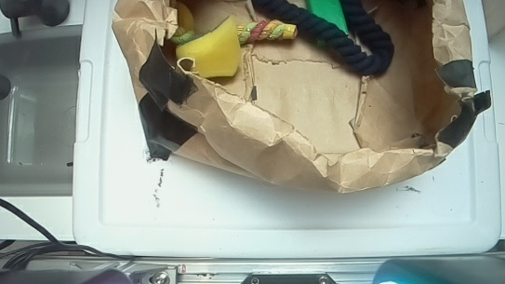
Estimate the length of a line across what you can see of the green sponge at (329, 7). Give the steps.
Physical size: about 2.7 cm
Edge pixels: (312, 12), (340, 5)
Size in the image = sqrt((340 - 312)^2 + (12 - 5)^2) = 29 px
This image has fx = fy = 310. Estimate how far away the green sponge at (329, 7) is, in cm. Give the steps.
Depth = focal length * physical size / size in the image = 310 * 2.7 / 29 = 28.9 cm
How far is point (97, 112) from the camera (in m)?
0.297
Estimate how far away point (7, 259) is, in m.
0.295
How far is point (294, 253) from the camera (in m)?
0.285
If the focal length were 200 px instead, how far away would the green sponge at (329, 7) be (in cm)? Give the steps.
Depth = focal length * physical size / size in the image = 200 * 2.7 / 29 = 18.6 cm
